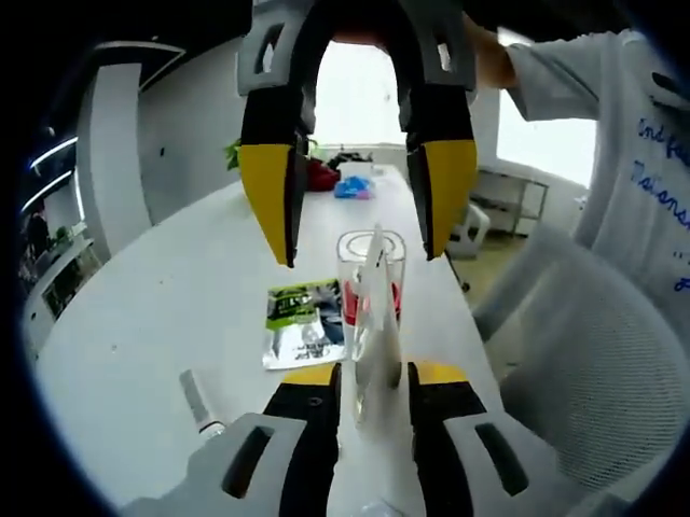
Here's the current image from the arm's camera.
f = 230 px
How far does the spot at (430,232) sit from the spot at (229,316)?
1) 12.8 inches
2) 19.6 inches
1
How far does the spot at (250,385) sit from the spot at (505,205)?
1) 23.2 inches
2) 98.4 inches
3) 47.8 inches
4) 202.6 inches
2
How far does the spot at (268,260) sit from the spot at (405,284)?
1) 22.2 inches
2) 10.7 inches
2
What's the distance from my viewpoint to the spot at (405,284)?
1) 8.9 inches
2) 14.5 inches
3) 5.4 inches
2
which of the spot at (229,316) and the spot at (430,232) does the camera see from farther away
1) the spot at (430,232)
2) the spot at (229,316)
2
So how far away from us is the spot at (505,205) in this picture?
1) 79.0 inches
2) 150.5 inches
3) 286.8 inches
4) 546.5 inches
1
